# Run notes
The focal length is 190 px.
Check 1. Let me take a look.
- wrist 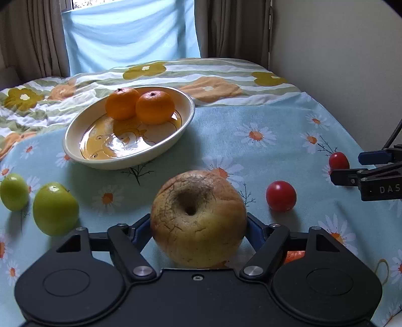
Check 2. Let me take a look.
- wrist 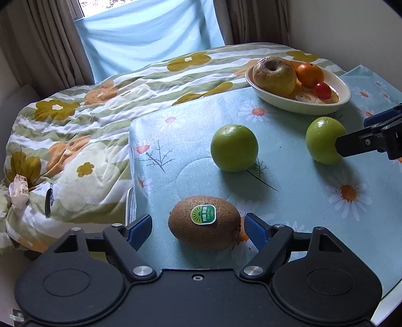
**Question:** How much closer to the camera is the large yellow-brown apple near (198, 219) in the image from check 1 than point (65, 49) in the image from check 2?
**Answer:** 0.792m.

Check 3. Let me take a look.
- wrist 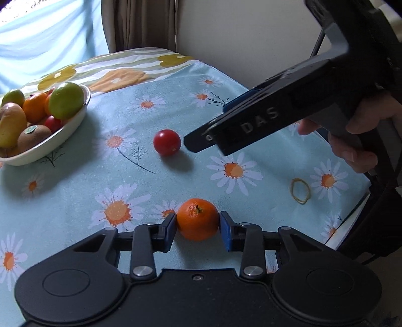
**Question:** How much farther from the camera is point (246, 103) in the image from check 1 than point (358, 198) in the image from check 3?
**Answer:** 0.504m.

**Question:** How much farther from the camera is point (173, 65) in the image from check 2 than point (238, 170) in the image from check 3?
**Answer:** 0.763m.

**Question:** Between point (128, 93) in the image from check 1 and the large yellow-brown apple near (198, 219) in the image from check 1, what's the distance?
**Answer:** 0.242m.

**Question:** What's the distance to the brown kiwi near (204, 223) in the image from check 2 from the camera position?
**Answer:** 0.144m.

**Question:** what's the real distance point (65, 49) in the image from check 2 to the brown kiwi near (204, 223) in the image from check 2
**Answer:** 1.595m.

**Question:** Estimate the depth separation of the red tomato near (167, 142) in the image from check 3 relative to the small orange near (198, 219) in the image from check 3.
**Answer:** 0.069m.

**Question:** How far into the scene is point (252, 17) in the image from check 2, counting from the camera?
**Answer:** 1.048m.

